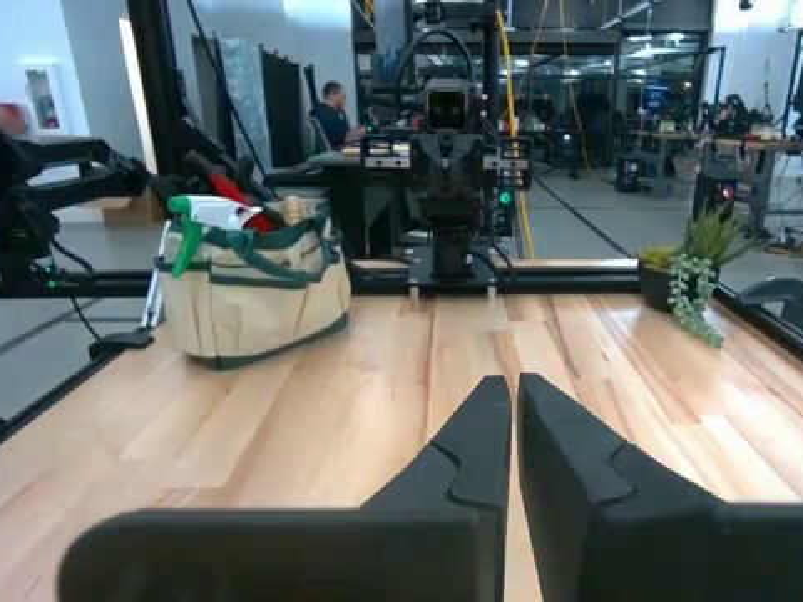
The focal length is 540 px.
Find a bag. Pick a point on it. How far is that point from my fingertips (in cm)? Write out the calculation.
Where the fingertips would meet: pixel (514, 396), depth ≈ 10.9 cm
Bag: pixel (260, 295), depth ≈ 51.9 cm
Ahead = object depth − fingertip depth = 51.9 − 10.9 = 41.0 cm
Right of the fingertips ≈ -20.4 cm
Down from the fingertips ≈ -2.7 cm
Straight-line distance = √(ahead² + right² + down²) = √(41.0² + (-20.4)² + (-2.7)²) = 45.9 cm
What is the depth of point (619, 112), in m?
6.183
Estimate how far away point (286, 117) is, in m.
5.390
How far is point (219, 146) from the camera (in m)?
0.691
